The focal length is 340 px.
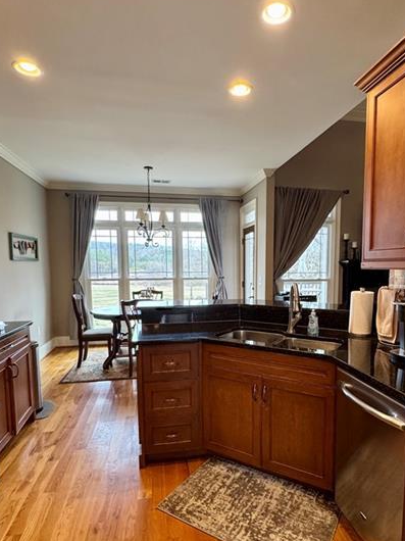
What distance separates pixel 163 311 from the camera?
9.31ft

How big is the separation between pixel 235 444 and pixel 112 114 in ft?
9.83

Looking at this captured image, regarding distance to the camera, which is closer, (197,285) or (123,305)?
(123,305)

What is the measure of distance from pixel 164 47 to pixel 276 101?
1.11 m

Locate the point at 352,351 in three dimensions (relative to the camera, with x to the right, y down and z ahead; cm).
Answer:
(88, 48, 193)

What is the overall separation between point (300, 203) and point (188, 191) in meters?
2.08

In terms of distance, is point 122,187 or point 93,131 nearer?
point 93,131

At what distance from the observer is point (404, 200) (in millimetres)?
1692

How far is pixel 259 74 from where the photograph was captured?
256 centimetres

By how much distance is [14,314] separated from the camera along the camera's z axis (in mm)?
4440

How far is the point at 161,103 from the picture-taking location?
308 cm

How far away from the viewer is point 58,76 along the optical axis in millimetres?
2660

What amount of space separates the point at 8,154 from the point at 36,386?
2.89 m

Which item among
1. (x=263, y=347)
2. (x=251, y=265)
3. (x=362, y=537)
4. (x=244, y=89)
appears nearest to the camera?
(x=362, y=537)

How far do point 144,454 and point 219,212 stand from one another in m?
4.75

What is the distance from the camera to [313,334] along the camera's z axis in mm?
2409

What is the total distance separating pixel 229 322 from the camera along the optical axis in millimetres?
2904

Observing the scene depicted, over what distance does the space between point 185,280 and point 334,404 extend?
4860 mm

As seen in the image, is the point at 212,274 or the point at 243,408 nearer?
the point at 243,408

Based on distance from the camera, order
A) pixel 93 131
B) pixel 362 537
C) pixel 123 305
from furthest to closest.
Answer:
pixel 123 305, pixel 93 131, pixel 362 537

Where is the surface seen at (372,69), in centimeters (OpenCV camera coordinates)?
(93, -107, 190)

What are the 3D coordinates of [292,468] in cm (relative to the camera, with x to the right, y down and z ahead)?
(56, 123, 200)

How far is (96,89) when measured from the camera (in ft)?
9.35
